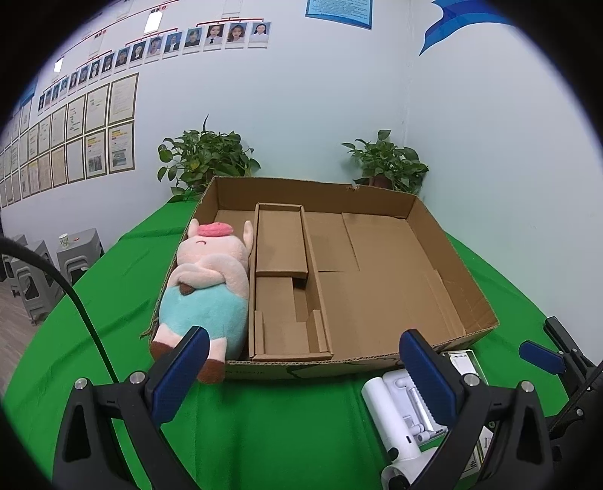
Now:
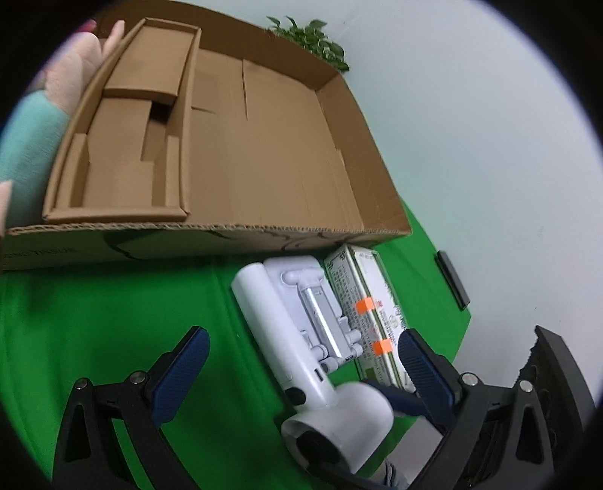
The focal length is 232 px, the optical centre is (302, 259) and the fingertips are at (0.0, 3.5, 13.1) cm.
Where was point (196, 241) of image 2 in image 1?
[338, 368]
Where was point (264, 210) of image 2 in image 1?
[380, 339]
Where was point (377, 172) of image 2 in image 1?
[465, 281]
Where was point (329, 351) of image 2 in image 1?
[425, 427]
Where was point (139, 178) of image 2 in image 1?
[298, 333]
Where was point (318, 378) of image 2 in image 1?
[408, 441]
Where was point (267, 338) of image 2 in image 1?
[380, 422]
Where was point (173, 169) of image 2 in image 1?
[320, 330]
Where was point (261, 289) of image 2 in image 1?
[379, 392]
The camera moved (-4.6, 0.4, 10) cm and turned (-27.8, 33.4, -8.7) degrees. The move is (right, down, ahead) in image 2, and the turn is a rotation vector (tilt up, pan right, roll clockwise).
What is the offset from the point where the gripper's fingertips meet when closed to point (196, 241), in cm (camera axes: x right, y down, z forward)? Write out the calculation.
Match in image 1: (338, 368)
Lens distortion: small
With the camera's turn undone = (338, 368) rotated by (27.8, -33.4, 8.7) degrees = (188, 243)
Shift in x = 188 - 196 = -8 px, too small to triangulate
Depth: about 13.0 cm
Right of the camera: about -6.4 cm
Down from the camera: about -1.1 cm
From the fingertips = (right, down, depth) - fingertips = (-6.4, -1.1, 13.0) - (0.0, 3.5, 13.1) = (-6.4, -4.6, -0.1) cm
Between the fingers? no
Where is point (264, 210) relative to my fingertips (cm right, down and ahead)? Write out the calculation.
Match in image 1: (380, 339)
Lens distortion: too large to triangulate
Depth: about 22.1 cm
Right of the camera: about -3.7 cm
Down from the camera: about -4.9 cm
From the fingertips = (right, down, depth) - fingertips = (-3.7, -4.9, 22.1) - (0.0, 3.5, 13.1) = (-3.7, -8.4, 9.0) cm
Between the fingers? no
